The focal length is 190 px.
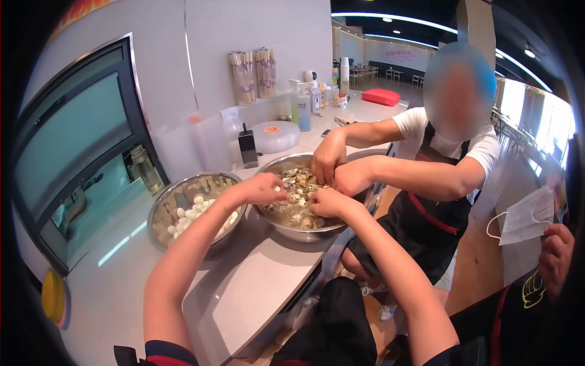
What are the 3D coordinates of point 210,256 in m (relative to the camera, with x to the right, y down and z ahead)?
(-0.195, 0.169, 0.368)

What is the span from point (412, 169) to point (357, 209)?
15.5 centimetres

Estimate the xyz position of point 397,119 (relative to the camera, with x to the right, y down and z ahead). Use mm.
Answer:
(372, -230, 586)

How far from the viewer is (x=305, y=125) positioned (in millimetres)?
903

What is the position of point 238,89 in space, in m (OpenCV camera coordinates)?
(-0.239, -0.384, 0.680)

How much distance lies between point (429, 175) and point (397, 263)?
20.8 cm

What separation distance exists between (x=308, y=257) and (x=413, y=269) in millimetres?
225

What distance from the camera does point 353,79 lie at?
6483mm

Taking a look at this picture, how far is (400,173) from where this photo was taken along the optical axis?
340 millimetres

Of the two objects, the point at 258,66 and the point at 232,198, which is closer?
the point at 232,198

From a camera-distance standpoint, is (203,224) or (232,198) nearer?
(203,224)

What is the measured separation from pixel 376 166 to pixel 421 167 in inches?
4.00

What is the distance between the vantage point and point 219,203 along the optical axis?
27.5 centimetres

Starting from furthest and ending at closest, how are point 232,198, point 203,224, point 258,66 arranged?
point 258,66
point 232,198
point 203,224

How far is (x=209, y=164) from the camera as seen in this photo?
586mm

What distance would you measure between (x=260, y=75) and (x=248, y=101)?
15.7 cm

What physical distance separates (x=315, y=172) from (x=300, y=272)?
0.831ft

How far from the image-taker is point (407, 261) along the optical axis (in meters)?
0.227

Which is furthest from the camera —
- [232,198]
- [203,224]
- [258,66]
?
[258,66]

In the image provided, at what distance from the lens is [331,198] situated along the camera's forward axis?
347 mm

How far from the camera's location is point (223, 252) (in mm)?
381

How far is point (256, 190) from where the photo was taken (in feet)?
1.029
